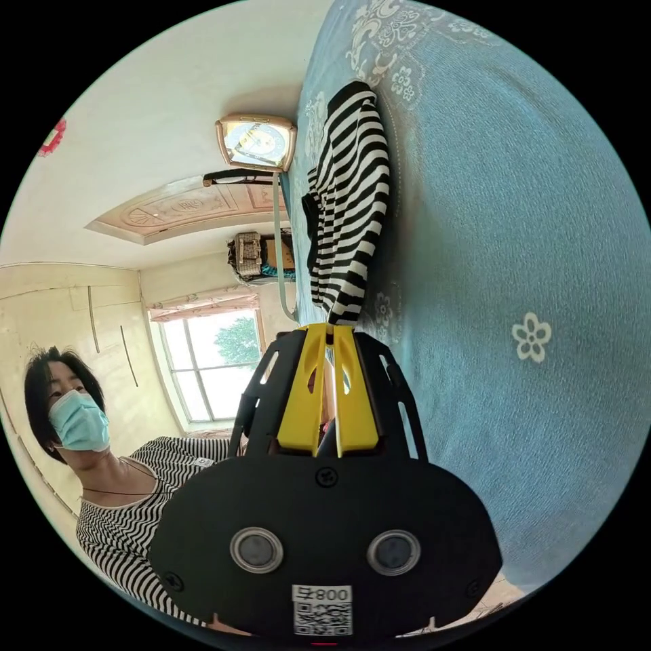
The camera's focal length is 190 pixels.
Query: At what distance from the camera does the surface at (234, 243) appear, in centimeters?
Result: 184.8 cm from the camera.
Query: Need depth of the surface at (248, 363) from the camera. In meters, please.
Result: 3.014 m from the camera.
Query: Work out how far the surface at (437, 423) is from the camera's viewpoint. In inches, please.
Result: Roughly 4.0 in.
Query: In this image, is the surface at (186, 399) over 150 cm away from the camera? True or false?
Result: True.
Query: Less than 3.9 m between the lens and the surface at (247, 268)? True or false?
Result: True.
